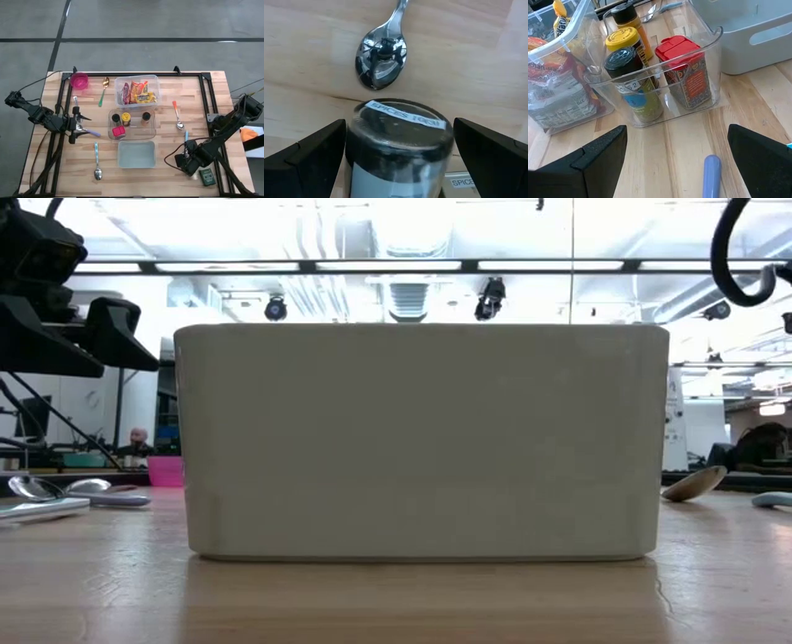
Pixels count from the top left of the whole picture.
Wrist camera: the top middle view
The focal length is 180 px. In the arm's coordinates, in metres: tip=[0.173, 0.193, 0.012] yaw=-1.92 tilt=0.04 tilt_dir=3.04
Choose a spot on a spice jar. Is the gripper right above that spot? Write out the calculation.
Spice jar: at (399, 148)
Going straight down, the gripper lands at: (400, 110)
Gap right in the image ≈ -0.005 m
Gap up in the image ≈ 0.011 m, after correcting for the viewing angle (in raw pixels, the point is below the landing spot)
Image right, in the arm's axes = (cos(yaw), sin(yaw)) = (cos(-1.92), sin(-1.92)) = (-0.342, -0.940)
Image up, in the arm's axes = (-sin(yaw), cos(yaw)) = (0.940, -0.342)
Move = gap right * image right + gap up * image up = -0.005 * (-0.342, -0.940) + 0.011 * (0.940, -0.342) = (0.012, 0.001) m
Target = tip + move = (0.173, 0.193) + (0.012, 0.001) = (0.185, 0.194) m
Distance to move = sqrt(0.012^2 + 0.001^2) = 0.012 m
Lined up (within 0.02 m)? 0.012 < 0.02, so yes
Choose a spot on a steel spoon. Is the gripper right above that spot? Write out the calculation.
Steel spoon: at (379, 58)
Going straight down, the gripper lands at: (400, 110)
Gap right in the image ≈ -0.015 m
Gap up in the image ≈ 0.039 m
Image right, in the arm's axes = (cos(yaw), sin(yaw)) = (cos(-1.92), sin(-1.92)) = (-0.342, -0.940)
Image up, in the arm's axes = (-sin(yaw), cos(yaw)) = (0.940, -0.342)
Move = gap right * image right + gap up * image up = -0.015 * (-0.342, -0.940) + 0.039 * (0.940, -0.342) = (0.042, 0.001) m
Target = tip + move = (0.173, 0.193) + (0.042, 0.001) = (0.215, 0.194) m
Distance to move = sqrt(0.042^2 + 0.001^2) = 0.042 m
Lined up (within 0.02 m)? 0.042 >= 0.02, so no
